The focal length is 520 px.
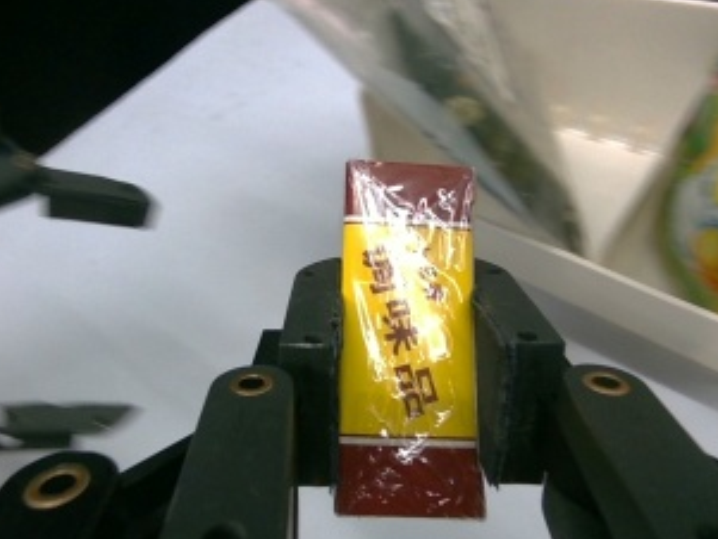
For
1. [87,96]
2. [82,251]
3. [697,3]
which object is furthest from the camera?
[87,96]

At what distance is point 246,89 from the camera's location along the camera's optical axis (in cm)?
45.6

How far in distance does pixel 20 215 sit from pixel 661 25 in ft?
1.504

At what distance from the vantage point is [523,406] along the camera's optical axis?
77 millimetres

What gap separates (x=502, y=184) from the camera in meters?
0.204

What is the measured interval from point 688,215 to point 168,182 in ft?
1.121

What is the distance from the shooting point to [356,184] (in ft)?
0.331

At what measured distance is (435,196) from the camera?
0.326 ft

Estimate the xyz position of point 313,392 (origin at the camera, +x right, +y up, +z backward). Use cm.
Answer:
(-0.7, -1.8, -7.7)

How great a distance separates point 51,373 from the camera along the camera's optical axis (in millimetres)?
309

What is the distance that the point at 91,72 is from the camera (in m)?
1.212

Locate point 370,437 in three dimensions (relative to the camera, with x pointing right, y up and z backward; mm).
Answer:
(2, -29, -89)

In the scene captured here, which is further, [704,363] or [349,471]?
[704,363]

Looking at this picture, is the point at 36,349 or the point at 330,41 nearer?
the point at 330,41

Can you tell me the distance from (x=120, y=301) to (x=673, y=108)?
353mm

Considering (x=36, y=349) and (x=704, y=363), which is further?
(x=36, y=349)

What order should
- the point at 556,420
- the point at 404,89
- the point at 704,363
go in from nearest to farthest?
the point at 556,420 → the point at 404,89 → the point at 704,363

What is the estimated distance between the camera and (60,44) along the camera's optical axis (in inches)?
44.43

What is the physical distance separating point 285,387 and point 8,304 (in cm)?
36.5

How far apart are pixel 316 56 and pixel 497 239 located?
0.294 meters

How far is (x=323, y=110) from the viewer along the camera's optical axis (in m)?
0.415

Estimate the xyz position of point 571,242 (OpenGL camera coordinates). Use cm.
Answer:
(9.9, 1.3, -24.2)

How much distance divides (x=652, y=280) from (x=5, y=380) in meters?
0.376
